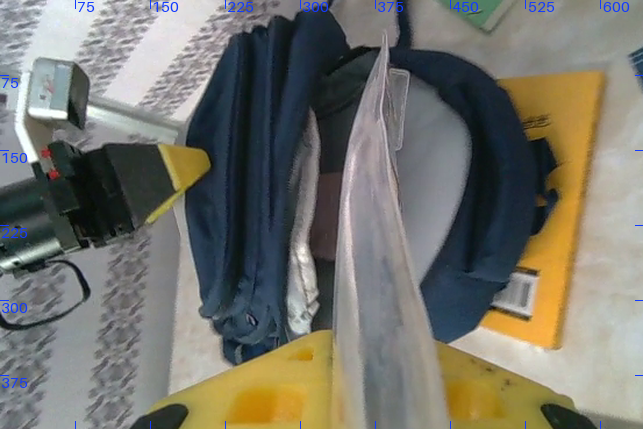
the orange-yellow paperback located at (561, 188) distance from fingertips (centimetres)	29.1
